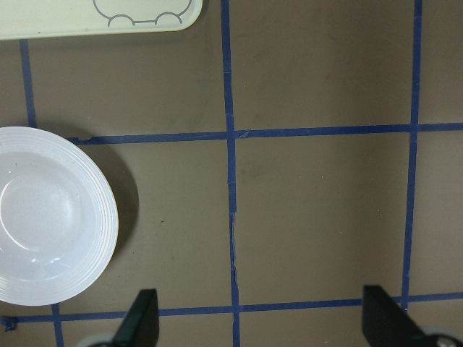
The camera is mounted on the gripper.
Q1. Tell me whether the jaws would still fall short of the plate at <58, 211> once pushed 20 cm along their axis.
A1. yes

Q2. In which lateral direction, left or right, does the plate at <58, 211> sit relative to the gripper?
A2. left

